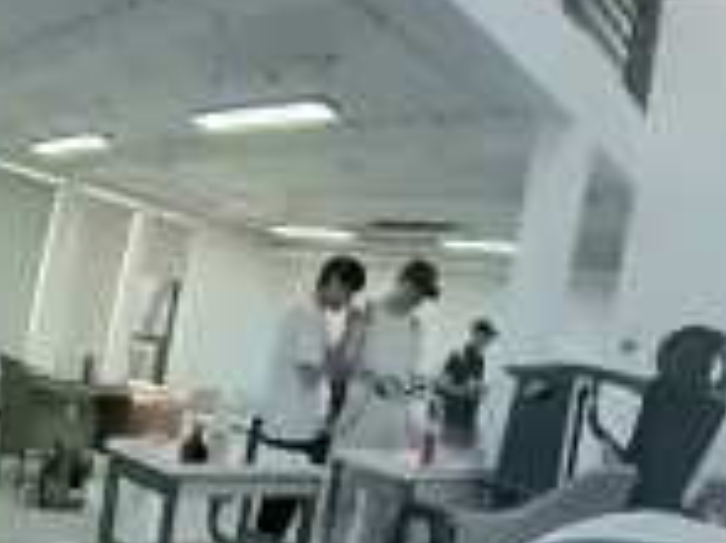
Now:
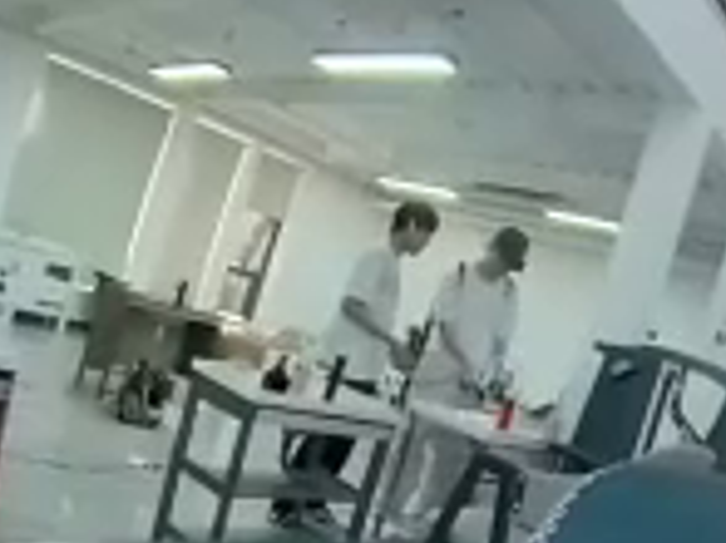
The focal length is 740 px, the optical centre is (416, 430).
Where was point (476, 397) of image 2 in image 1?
[398, 437]
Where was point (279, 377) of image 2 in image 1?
[196, 446]
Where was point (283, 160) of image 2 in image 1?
[175, 221]
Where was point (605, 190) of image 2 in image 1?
[496, 213]
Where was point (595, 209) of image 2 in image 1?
[489, 233]
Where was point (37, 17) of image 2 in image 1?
out of view
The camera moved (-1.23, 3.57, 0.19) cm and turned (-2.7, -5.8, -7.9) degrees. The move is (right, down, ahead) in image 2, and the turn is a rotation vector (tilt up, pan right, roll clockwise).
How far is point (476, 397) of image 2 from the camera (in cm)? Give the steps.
In image 1: (398, 437)
Lens distortion: small
Corrected for the turn = (398, 437) rotated by (2.7, 5.8, 7.9) degrees = (474, 405)
Disparity in y = 405 − 397 = 8 px, too small to triangulate
Depth by eye ≈ 375.5 cm
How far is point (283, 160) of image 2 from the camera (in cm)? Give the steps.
In image 1: (175, 221)
Lens distortion: too large to triangulate
Depth by eye ≈ 630.4 cm
